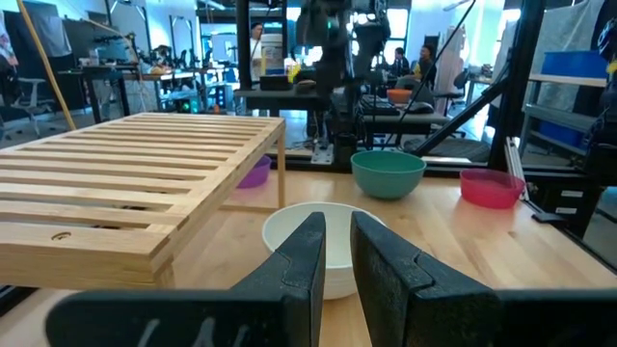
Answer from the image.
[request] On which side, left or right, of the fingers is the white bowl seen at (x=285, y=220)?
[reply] left
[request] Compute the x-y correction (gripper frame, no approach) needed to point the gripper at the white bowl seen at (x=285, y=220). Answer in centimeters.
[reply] left 4.4, then down 13.9
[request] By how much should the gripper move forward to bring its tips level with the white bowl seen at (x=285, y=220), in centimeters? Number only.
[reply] 27.1
